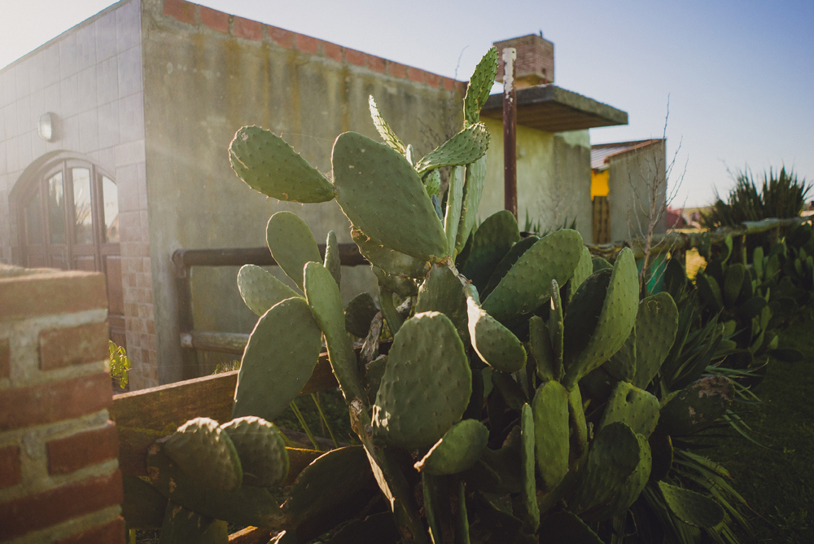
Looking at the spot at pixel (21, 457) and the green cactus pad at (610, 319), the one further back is the green cactus pad at (610, 319).
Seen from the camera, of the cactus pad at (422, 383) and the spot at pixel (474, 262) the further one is the spot at pixel (474, 262).
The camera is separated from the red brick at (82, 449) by 1.60 meters.
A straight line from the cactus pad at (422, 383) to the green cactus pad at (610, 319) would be 0.49 meters long.
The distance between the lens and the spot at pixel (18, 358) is 1.53 meters.
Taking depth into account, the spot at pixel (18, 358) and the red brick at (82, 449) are 0.23 meters apart.
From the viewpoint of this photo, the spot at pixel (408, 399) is 1.72 meters away.
